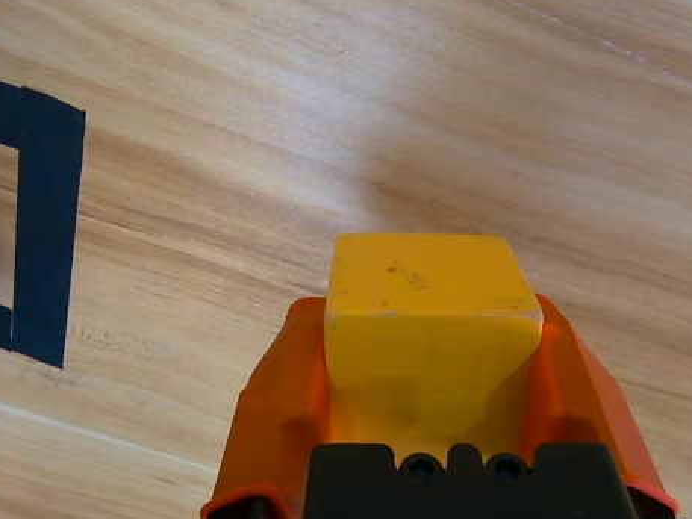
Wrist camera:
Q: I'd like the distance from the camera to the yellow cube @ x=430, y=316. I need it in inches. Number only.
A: 4.5
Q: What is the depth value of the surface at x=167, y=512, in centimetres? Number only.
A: 26.1
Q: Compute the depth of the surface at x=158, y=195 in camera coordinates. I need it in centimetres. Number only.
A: 19.6
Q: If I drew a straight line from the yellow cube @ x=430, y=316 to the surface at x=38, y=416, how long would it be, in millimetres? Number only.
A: 200
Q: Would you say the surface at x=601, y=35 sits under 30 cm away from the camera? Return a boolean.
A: true
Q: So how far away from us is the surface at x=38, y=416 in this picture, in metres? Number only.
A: 0.246
